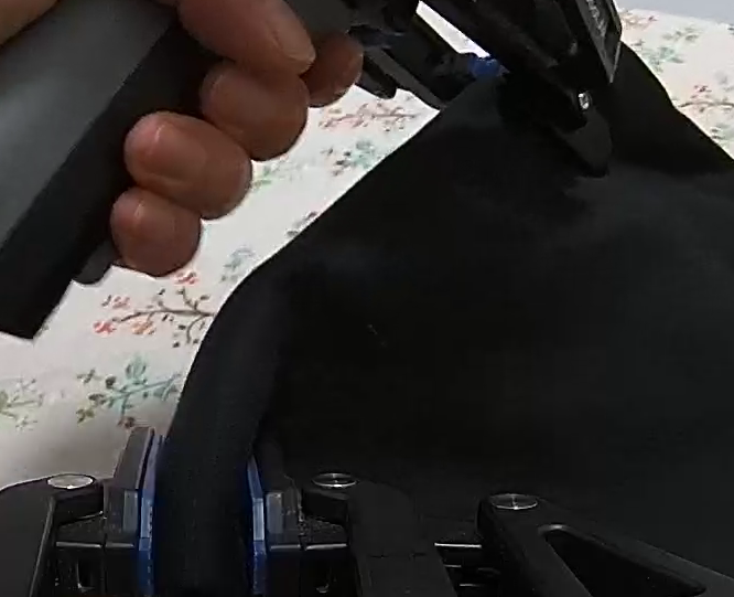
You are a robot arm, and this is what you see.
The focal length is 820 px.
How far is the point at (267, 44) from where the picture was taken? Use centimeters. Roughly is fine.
17 centimeters or so.
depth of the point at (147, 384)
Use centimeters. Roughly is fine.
Somewhere near 30 centimeters.
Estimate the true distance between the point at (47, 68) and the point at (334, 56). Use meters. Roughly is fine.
That's roughly 0.07 meters.
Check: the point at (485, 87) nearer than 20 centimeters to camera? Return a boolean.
False
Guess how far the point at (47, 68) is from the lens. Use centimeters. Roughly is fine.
Close to 15 centimeters.
